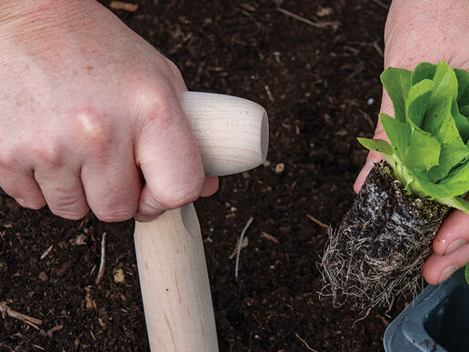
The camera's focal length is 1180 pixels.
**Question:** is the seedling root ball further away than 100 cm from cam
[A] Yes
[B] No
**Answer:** B

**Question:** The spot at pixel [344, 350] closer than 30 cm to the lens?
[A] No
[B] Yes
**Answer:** A

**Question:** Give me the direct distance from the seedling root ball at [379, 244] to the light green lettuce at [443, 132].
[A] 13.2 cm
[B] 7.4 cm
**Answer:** B

